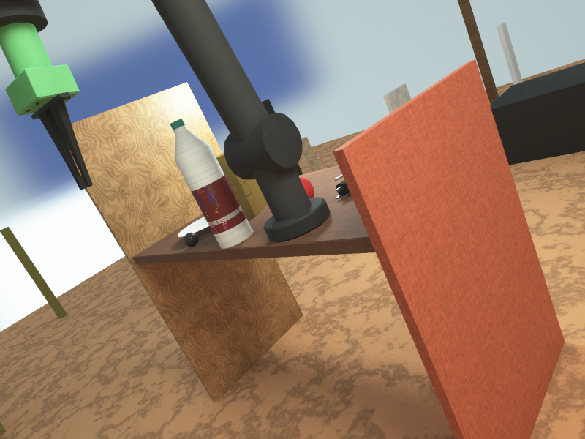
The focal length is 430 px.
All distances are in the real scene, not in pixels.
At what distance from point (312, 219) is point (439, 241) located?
0.796 ft

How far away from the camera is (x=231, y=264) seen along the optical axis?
1.71 meters

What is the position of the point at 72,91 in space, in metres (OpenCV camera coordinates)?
(-0.296, -0.172, 0.576)

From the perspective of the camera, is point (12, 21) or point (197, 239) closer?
point (12, 21)

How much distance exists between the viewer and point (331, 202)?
3.234 ft

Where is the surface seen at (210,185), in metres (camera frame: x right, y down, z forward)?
(-0.185, -0.077, 0.972)

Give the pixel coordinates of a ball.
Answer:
(191,239)

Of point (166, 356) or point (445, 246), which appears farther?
point (166, 356)

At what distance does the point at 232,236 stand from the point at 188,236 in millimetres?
218

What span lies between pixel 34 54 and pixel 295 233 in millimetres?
509

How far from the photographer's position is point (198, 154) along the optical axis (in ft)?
3.13

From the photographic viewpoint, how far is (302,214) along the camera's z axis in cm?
85.9

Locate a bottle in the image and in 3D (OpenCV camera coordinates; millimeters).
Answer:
(210, 187), at (-187, -72, 972)

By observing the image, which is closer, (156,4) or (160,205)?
(156,4)

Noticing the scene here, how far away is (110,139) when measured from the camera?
1.44 m

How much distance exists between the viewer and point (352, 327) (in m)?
1.67

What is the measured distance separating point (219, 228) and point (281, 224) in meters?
0.21

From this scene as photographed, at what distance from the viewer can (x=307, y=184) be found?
102.7 centimetres

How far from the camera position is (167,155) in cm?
157.0
